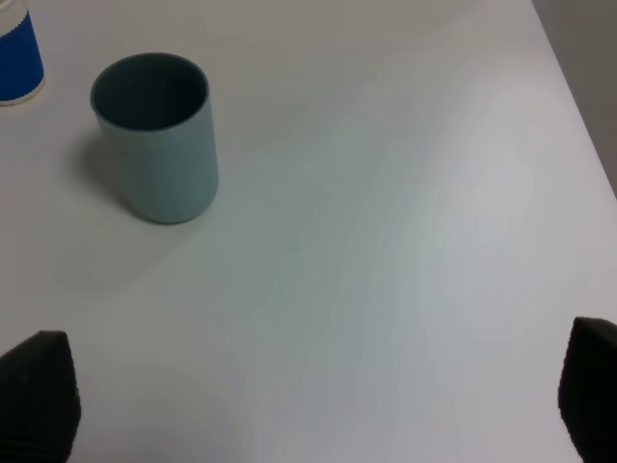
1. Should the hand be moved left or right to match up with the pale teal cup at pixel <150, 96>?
Left, that's it.
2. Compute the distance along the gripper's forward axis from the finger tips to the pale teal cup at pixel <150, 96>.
The pale teal cup at pixel <150, 96> is 11.5 in ahead.
